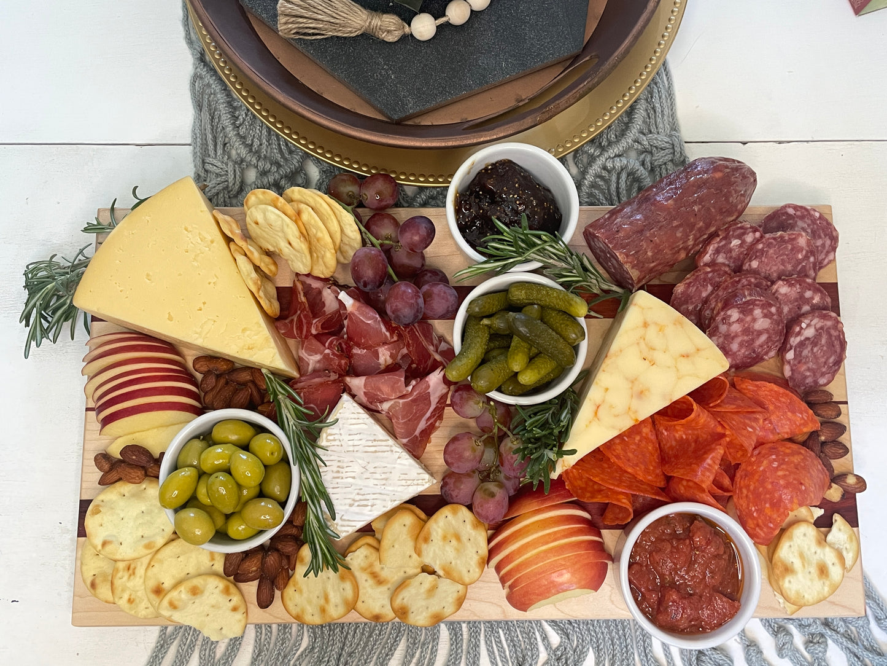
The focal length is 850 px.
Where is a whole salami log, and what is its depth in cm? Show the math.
Position in the image: (670, 219)
Edge pixels: (600, 263), (751, 169)
Size in pixels = sqrt((751 - 600)**2 + (263 - 169)**2) = 178 px
True size ~ 10.2 cm
Depth = focal length * true size / size in pixels = 850 * 10.2 / 178 = 48.7 cm
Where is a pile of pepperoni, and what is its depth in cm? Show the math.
Position in the image: (709, 458)
Edge pixels: (563, 476), (819, 426)
Size in pixels = sqrt((819 - 563)**2 + (476 - 426)**2) = 261 px
True size ~ 15.0 cm
Depth = focal length * true size / size in pixels = 850 * 15.0 / 261 = 48.9 cm
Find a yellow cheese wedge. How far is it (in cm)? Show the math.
Position in the image: (180, 282)
Edge pixels: (113, 231), (297, 373)
Size in pixels = sqrt((297 - 113)**2 + (373 - 231)**2) = 232 px
True size ~ 13.4 cm
Depth = focal length * true size / size in pixels = 850 * 13.4 / 232 = 49.1 cm
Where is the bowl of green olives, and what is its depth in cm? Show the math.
Position in the image: (228, 480)
Edge pixels: (199, 545), (258, 414)
Size in pixels = sqrt((258 - 199)**2 + (545 - 414)**2) = 144 px
True size ~ 7.9 cm
Depth = focal length * true size / size in pixels = 850 * 7.9 / 144 = 46.6 cm
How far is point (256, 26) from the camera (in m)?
0.514
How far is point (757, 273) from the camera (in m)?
0.501
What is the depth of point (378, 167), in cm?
52.3
